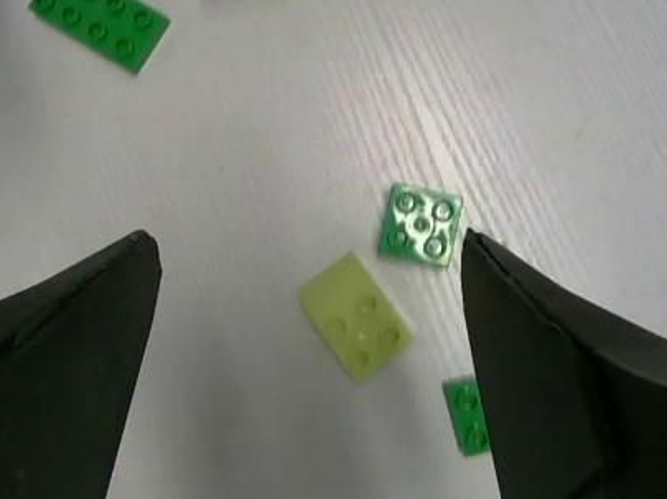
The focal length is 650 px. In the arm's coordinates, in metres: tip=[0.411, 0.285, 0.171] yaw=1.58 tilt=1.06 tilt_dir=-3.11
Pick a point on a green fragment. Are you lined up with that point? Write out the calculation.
Green fragment: at (78, 2)
Going straight down, the gripper lands at: (336, 267)
Offset right in the image: about -0.129 m
Offset up in the image: about 0.130 m
Image right, in the arm's axes = (cos(yaw), sin(yaw)) = (cos(1.58), sin(1.58)) = (-0.009, 1.000)
Image up, in the arm's axes = (-sin(yaw), cos(yaw)) = (-1.000, -0.009)
Move = offset right * image right + offset up * image up = -0.129 * (-0.009, 1.000) + 0.130 * (-1.000, -0.009) = (-0.129, -0.130) m
Target = tip + move = (0.411, 0.285) + (-0.129, -0.130) = (0.282, 0.155) m
Length of the move = sqrt((-0.129)^2 + (-0.130)^2) = 0.183 m
Lined up (within 0.02 m)? 0.183 >= 0.02, so no
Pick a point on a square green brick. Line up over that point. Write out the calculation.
Square green brick: at (422, 219)
Going straight down, the gripper lands at: (336, 267)
Offset right in the image: about 0.037 m
Offset up in the image: about 0.021 m
Image right, in the arm's axes = (cos(yaw), sin(yaw)) = (cos(1.58), sin(1.58)) = (-0.009, 1.000)
Image up, in the arm's axes = (-sin(yaw), cos(yaw)) = (-1.000, -0.009)
Move = offset right * image right + offset up * image up = 0.037 * (-0.009, 1.000) + 0.021 * (-1.000, -0.009) = (-0.021, 0.037) m
Target = tip + move = (0.411, 0.285) + (-0.021, 0.037) = (0.390, 0.322) m
Length of the move = sqrt((-0.021)^2 + 0.037^2) = 0.043 m
Lined up before moving (within 0.02 m)? 0.043 >= 0.02, so no
